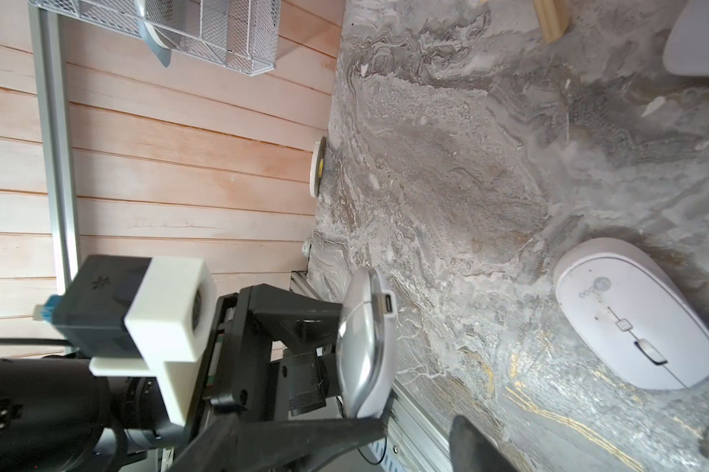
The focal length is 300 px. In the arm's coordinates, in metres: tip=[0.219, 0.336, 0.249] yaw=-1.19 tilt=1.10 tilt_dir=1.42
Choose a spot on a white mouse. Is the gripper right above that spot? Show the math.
White mouse: at (630, 314)
Spot straight below the gripper: (611, 343)
Gap right in the image ≈ 0.010 m
Gap up in the image ≈ 0.021 m
Image right, in the arm's axes = (cos(yaw), sin(yaw)) = (cos(-1.19), sin(-1.19)) = (0.372, -0.928)
Image up, in the arm's axes = (-sin(yaw), cos(yaw)) = (0.928, 0.372)
Move = gap right × image right + gap up × image up = 0.010 × (0.372, -0.928) + 0.021 × (0.928, 0.372) = (0.023, -0.001) m
New position = tip + move = (0.219, 0.336) + (0.023, -0.001) = (0.242, 0.335) m
Length of the move = √(0.023² + (-0.001)²) = 0.023 m
Lined up (within 0.02 m)? 0.023 ≥ 0.02, so no
